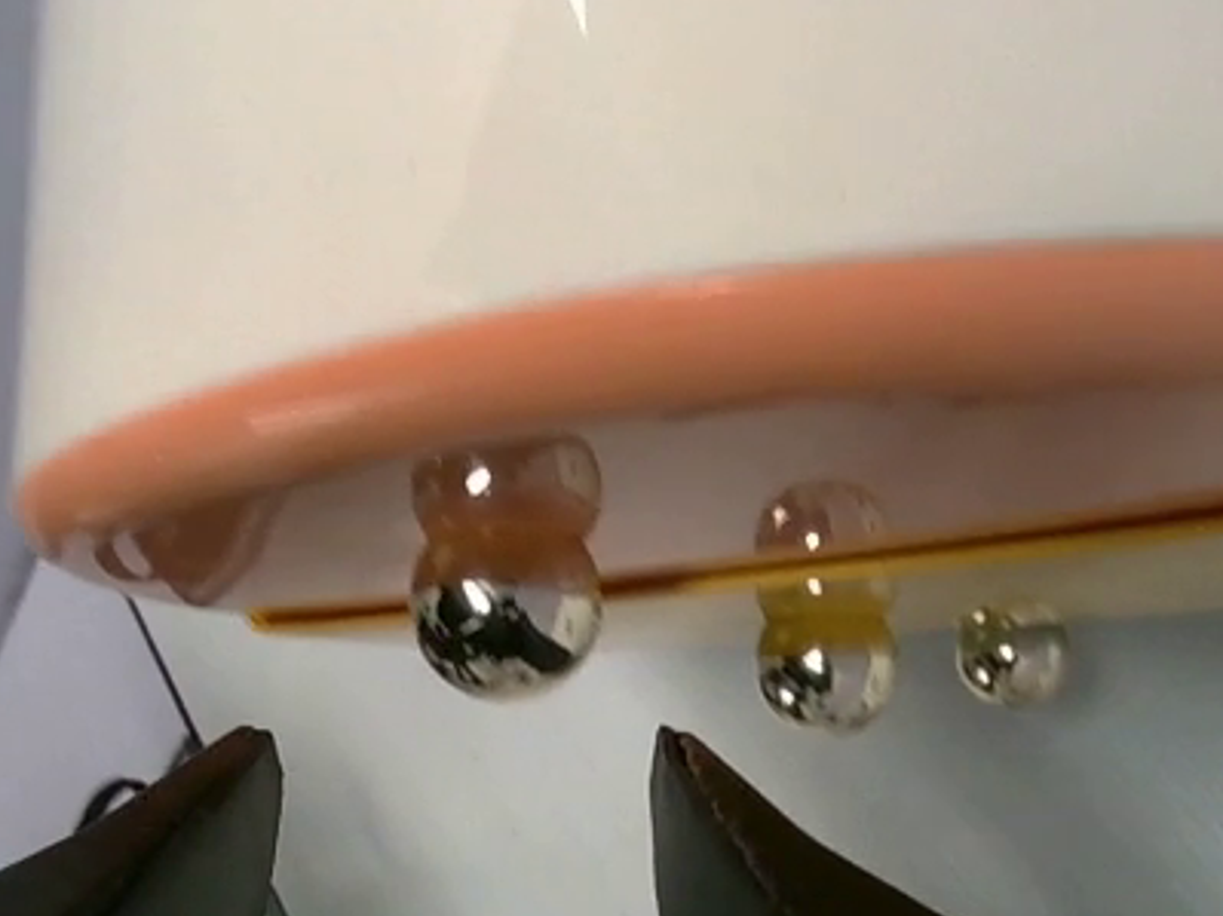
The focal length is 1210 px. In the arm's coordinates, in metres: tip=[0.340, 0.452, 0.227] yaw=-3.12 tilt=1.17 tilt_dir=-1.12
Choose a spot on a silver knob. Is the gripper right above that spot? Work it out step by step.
Silver knob: at (1009, 644)
Spot straight below the gripper: (1082, 758)
Error right in the picture ~ 0.010 m, ignoring height (the point only appears left of the landing spot because of the viewpoint)
Error up in the picture ~ 0.023 m
Picture right, in the arm's axes = (cos(yaw), sin(yaw)) = (cos(-3.12), sin(-3.12)) = (-1.000, -0.022)
Picture up, in the arm's axes = (-sin(yaw), cos(yaw)) = (0.022, -1.000)
Move = error right * picture right + error up * picture up = 0.010 * (-1.000, -0.022) + 0.023 * (0.022, -1.000) = (-0.009, -0.023) m
Target = tip + move = (0.340, 0.452) + (-0.009, -0.023) = (0.331, 0.429) m
Distance to move = sqrt((-0.009)**2 + (-0.023)**2) = 0.025 m
Lined up (within 0.02 m)? 0.025 >= 0.02, so no
